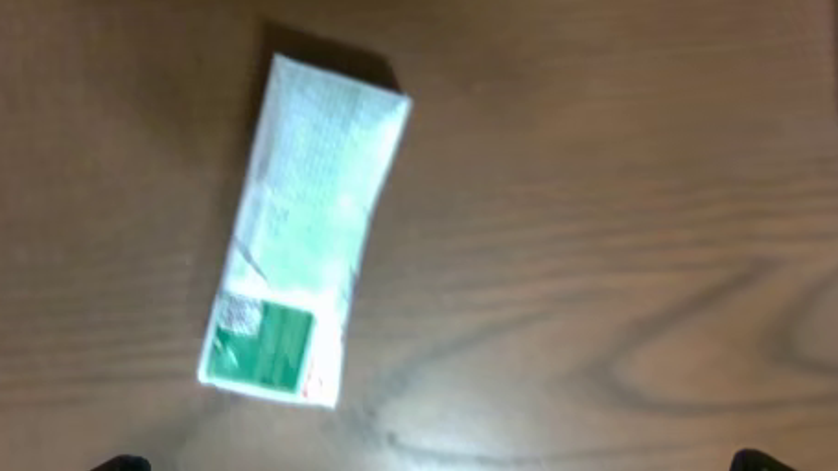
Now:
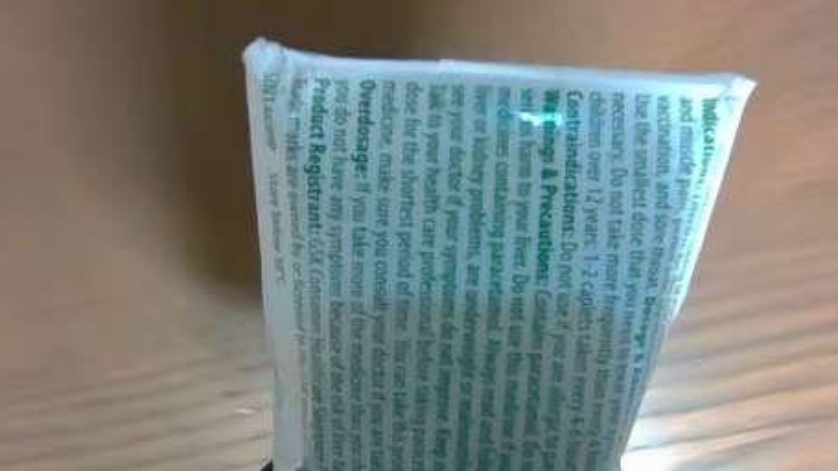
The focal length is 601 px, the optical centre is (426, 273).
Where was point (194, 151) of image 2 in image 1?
[169, 83]
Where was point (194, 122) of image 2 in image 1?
[171, 64]
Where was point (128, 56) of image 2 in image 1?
[130, 16]
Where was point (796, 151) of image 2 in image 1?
[555, 122]
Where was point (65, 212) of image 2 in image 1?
[76, 114]
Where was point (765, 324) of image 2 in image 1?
[537, 232]
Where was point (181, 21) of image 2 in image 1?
out of view
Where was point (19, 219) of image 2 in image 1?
[43, 116]
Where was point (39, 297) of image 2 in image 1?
[51, 171]
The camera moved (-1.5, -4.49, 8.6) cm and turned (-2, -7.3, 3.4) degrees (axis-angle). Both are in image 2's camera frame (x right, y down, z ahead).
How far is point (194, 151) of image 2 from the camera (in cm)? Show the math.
Match in image 1: (169, 83)
Lens distortion: small
Without the rotation = (169, 83) rotated by (2, 7.3, -3.4) degrees = (242, 82)
Shift in y = 82 - 151 = -69 px
Pixels from centre = 82 - 273 = -191 px
Depth = (focal length * move down - pixels from centre * move ahead) / shift = (601 * (-4.49) - (-191) * 8.6) / (-69) = (-2698.49 - (-1642.6)) / (-69) = -1055.89 / (-69) = 15.3 cm
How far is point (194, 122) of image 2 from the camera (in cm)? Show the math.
Match in image 1: (171, 64)
Lens distortion: small
Without the rotation = (171, 64) rotated by (2, 7.3, -3.4) degrees = (243, 63)
Shift in y = 63 - 122 = -59 px
Pixels from centre = 63 - 273 = -210 px
Depth = (focal length * move down - pixels from centre * move ahead) / shift = (601 * (-4.49) - (-210) * 8.6) / (-59) = (-2698.49 - (-1806)) / (-59) = -892.49 / (-59) = 15.1 cm
